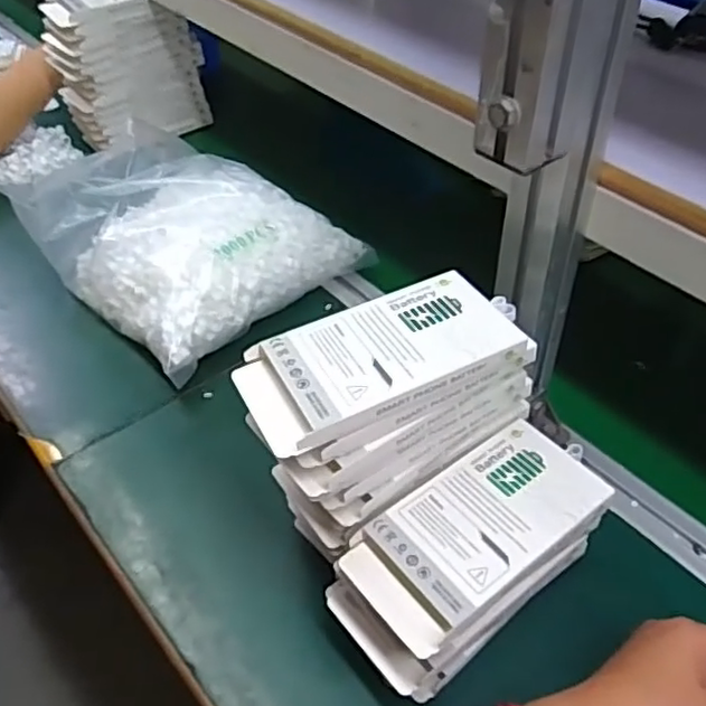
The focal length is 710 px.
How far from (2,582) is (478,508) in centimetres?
111.7

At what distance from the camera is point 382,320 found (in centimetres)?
41.5

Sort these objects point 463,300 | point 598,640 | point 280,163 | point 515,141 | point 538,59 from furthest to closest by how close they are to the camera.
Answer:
point 280,163
point 598,640
point 463,300
point 515,141
point 538,59

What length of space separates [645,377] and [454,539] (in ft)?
1.43

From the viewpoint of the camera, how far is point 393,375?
1.248ft

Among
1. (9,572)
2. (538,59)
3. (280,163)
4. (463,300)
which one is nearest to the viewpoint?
(538,59)

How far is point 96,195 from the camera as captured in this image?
0.69m

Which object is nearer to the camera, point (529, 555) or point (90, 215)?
point (529, 555)

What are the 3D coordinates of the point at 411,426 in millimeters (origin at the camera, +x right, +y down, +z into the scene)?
(32, 41, 393)

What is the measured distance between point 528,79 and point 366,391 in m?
0.18

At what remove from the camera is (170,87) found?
861mm

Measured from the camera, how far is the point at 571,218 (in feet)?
1.47

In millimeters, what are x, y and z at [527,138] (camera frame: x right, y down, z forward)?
(93, -115, 374)

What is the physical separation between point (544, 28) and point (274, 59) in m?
0.36

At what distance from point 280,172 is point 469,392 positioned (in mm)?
649

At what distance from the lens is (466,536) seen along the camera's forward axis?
403 millimetres

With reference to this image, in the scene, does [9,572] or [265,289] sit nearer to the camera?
[265,289]

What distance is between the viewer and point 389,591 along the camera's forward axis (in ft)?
1.30

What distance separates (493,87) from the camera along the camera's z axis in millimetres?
373

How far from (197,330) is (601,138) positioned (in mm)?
347

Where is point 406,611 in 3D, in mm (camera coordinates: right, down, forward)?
(29, 141, 387)

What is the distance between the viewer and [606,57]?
1.240 feet

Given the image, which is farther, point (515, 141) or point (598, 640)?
point (598, 640)
